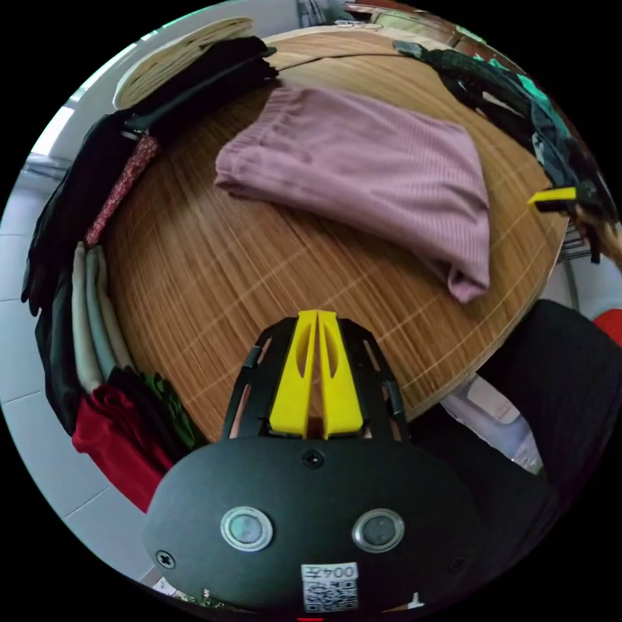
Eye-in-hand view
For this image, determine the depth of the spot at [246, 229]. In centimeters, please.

26.1 cm.

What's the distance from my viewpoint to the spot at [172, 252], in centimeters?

28.4 cm.

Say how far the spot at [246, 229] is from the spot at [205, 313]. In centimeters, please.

15.6 cm.

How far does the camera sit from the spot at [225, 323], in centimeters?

27.4 cm.

